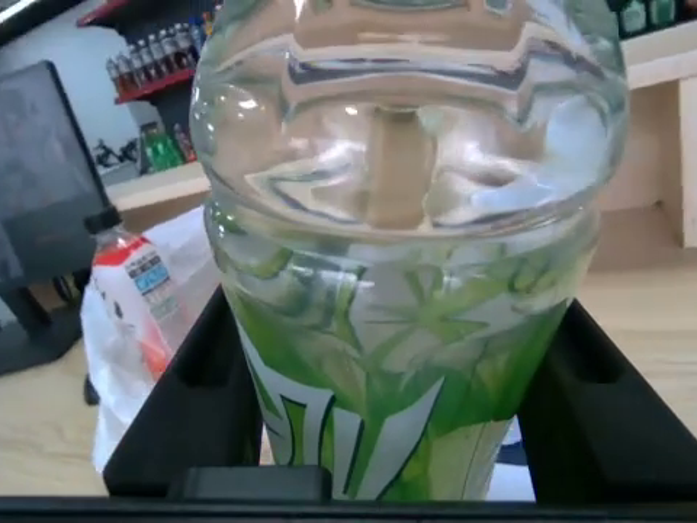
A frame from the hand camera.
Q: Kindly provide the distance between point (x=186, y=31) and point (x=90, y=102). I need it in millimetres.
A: 1936 millimetres.
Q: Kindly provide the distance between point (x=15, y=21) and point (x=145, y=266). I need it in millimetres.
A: 4239 millimetres.
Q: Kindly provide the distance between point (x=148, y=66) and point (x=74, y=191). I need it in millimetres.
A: 1652 millimetres.
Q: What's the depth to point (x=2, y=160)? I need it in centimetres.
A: 68.6 centimetres.
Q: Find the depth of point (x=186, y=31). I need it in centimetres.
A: 200.9 centimetres.
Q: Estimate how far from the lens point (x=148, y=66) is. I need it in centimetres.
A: 206.8 centimetres.
